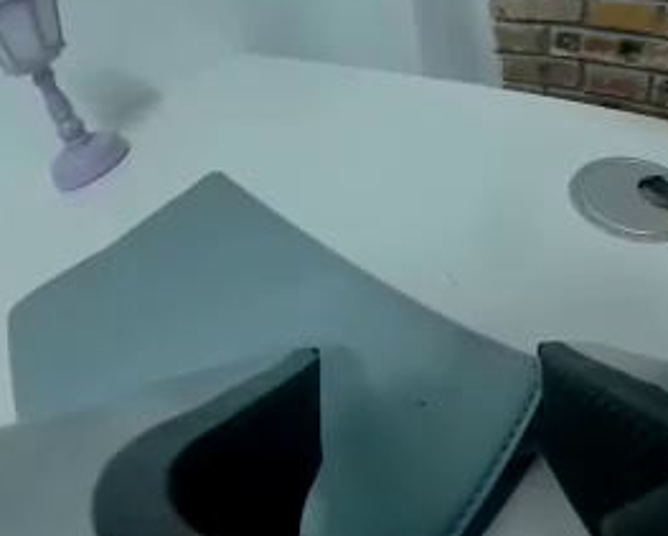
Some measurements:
Where in the image can you see the notebook?
x=245, y=278
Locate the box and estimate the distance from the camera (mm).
not in frame
